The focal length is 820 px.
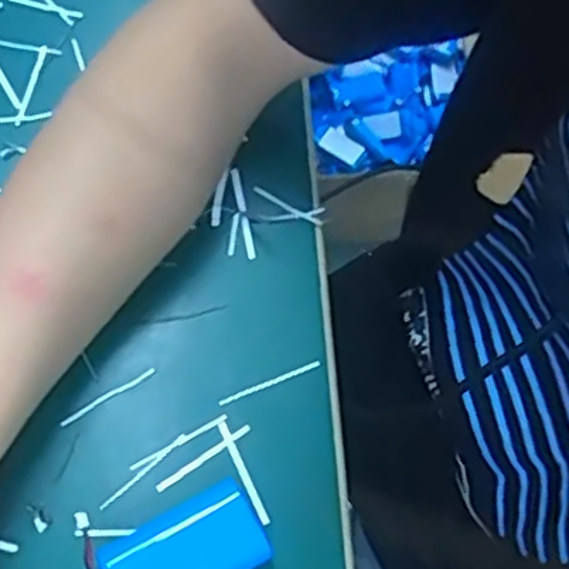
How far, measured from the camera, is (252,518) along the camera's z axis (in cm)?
35.2

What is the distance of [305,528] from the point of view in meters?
0.364

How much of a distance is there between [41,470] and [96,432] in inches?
1.20

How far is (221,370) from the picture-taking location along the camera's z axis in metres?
0.388

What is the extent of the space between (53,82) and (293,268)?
0.545 ft

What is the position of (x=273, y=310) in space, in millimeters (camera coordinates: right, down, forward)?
(-6, 13, 402)

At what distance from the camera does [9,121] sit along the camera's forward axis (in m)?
0.423

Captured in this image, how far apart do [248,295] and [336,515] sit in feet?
0.365

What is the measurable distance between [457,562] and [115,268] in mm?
310

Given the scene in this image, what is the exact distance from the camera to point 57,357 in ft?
1.104

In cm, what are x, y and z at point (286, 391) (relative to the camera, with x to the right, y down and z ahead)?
(0.0, 5.0, 38.6)

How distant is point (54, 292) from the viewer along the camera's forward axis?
0.329 m

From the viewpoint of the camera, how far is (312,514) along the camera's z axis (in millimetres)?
367

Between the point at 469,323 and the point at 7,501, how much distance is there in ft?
0.831

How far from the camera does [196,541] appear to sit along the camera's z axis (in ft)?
1.131

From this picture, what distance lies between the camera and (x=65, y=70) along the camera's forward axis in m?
0.439

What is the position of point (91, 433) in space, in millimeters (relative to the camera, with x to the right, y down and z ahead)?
(-90, 69, 370)

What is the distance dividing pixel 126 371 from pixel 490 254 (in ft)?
0.641
